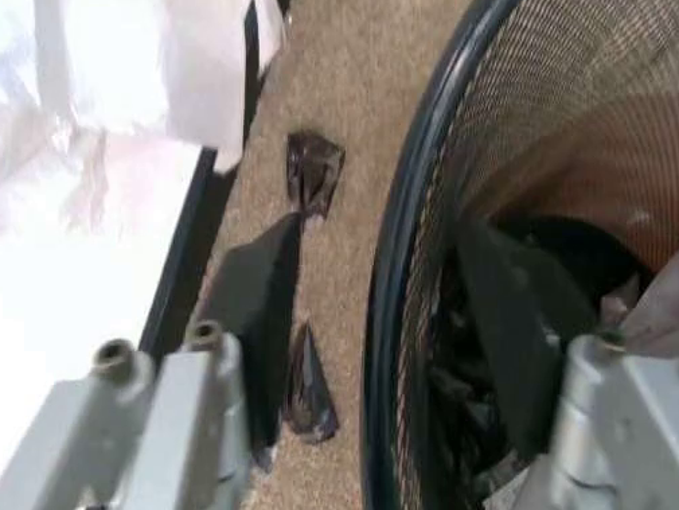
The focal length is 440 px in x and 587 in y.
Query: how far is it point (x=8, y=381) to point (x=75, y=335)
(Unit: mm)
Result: I get 40 mm.
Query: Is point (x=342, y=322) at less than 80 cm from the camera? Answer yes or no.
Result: Yes
